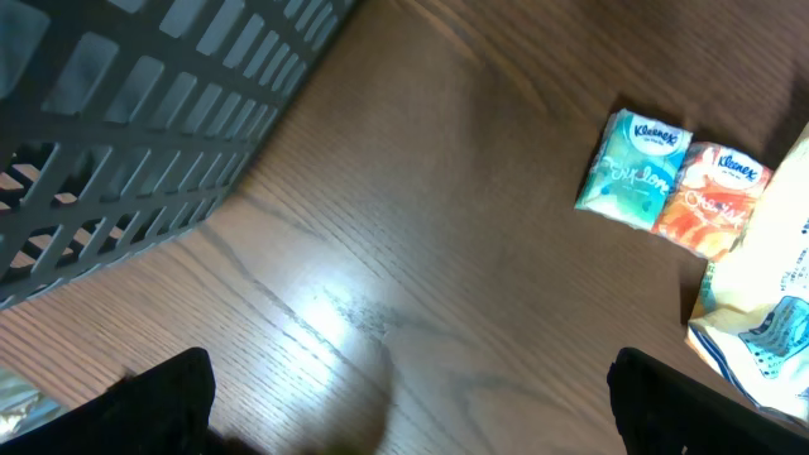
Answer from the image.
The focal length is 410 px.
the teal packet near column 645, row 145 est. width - 55 mm.
